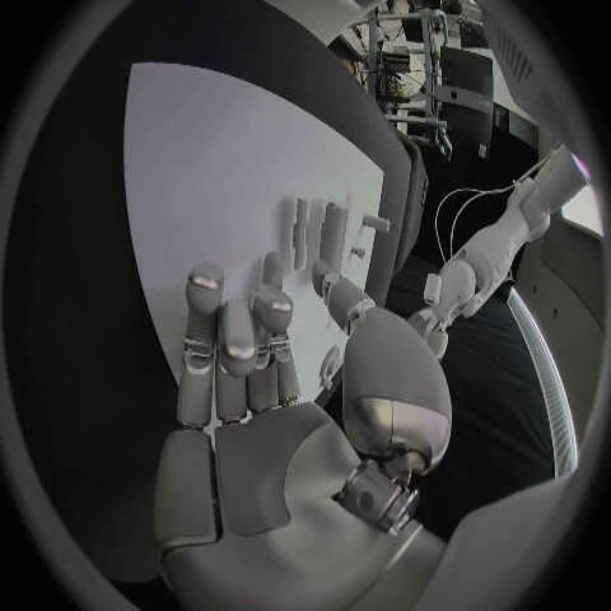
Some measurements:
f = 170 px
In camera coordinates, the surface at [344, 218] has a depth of 15.0 centimetres.
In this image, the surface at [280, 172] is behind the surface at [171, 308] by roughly 2.8 centimetres.
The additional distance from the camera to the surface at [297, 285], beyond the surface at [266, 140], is 7.9 centimetres.
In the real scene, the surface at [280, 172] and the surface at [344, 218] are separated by 6.7 centimetres, point to point.
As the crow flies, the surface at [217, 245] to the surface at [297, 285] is 9.3 centimetres.
